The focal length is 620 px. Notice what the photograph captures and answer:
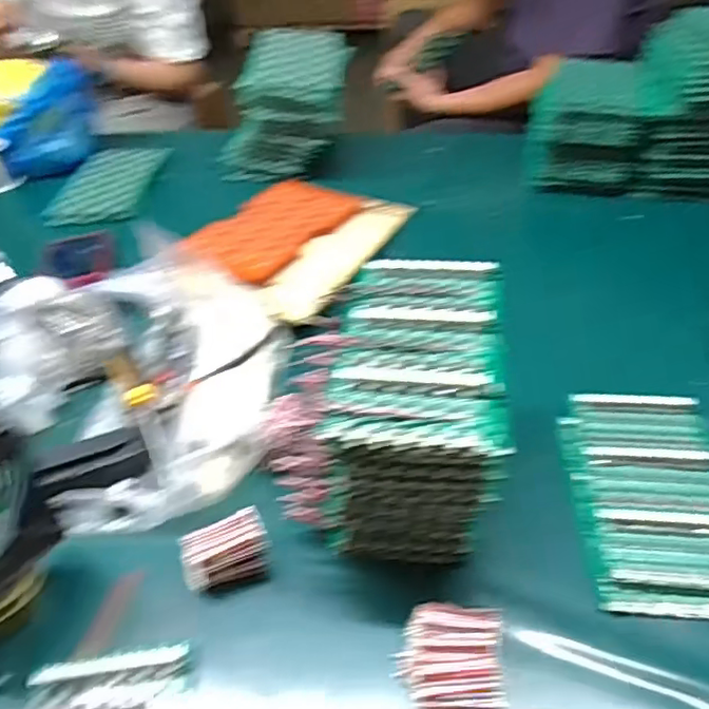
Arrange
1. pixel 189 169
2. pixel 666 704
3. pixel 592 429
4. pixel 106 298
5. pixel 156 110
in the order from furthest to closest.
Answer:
pixel 156 110, pixel 189 169, pixel 106 298, pixel 592 429, pixel 666 704

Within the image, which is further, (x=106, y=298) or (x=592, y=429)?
(x=106, y=298)

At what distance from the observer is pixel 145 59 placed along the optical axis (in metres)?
1.39

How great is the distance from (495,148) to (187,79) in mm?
821

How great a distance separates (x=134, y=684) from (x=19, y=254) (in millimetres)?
799

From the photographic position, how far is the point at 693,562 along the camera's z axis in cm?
44.1

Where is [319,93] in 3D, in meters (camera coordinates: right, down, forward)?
(-0.049, -0.360, 0.849)

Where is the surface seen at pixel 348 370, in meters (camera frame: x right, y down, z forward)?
(-0.004, 0.011, 0.414)

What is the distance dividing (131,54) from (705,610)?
1.46m

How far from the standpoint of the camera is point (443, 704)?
1.261 ft

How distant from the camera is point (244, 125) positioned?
892 mm

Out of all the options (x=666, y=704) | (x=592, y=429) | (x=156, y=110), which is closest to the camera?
(x=666, y=704)

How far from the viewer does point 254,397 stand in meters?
0.58

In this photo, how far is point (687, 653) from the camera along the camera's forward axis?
16.14 inches

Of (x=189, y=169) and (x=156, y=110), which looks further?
(x=156, y=110)

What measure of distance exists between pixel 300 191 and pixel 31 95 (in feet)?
1.40

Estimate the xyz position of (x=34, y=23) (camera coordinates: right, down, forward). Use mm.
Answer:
(-685, -707, 1318)

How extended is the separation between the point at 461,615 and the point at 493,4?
1426mm

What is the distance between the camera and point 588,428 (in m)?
0.54

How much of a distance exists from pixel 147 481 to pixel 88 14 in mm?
1219

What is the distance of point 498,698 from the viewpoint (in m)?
0.38

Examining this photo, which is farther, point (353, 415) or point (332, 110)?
point (332, 110)

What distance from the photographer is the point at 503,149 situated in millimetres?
1035
